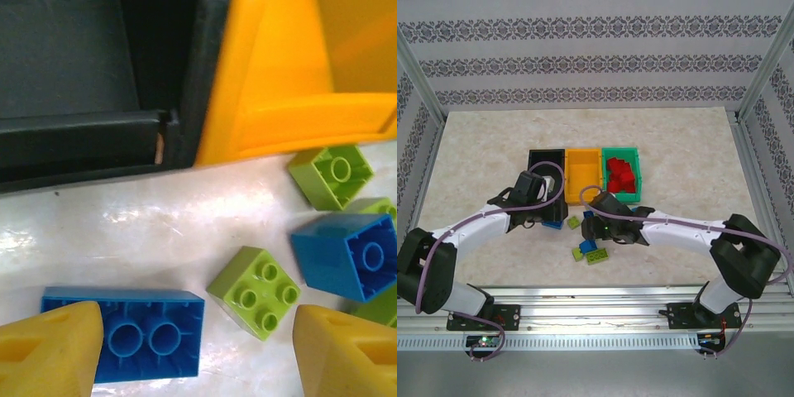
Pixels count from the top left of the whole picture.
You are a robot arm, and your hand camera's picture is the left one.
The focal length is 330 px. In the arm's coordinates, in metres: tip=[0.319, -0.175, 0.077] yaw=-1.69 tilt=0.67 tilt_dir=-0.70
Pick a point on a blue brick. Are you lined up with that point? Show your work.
Blue brick: pixel (143, 339)
Where the gripper would land if lowered straight down: (154, 292)
Error right in the image: about -0.004 m
Error up in the image: about -0.019 m
Image right, in the arm's axes = (cos(yaw), sin(yaw)) = (cos(-1.69), sin(-1.69)) = (-0.119, -0.993)
Image up, in the arm's axes = (-sin(yaw), cos(yaw)) = (0.993, -0.119)
Move = error right * image right + error up * image up = -0.004 * (-0.119, -0.993) + (-0.019) * (0.993, -0.119) = (-0.018, 0.006) m
Goal = tip + move = (0.319, -0.175) + (-0.018, 0.006) = (0.301, -0.169) m
Distance to move = sqrt((-0.018)^2 + 0.006^2) = 0.019 m
Lined up (within 0.02 m)? 0.019 < 0.02, so yes
